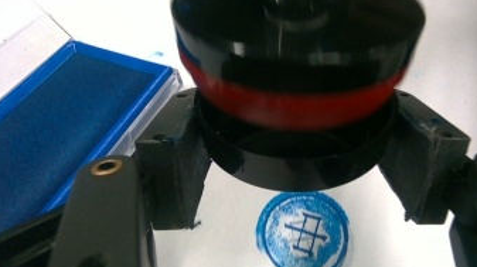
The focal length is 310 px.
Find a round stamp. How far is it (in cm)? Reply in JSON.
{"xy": [296, 88], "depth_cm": 5.7}
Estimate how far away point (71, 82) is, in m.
0.190
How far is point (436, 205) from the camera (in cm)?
6.9
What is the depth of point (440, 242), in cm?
14.1
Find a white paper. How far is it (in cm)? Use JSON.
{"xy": [442, 17], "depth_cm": 23.3}
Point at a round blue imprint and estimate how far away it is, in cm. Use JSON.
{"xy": [302, 236], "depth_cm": 14.5}
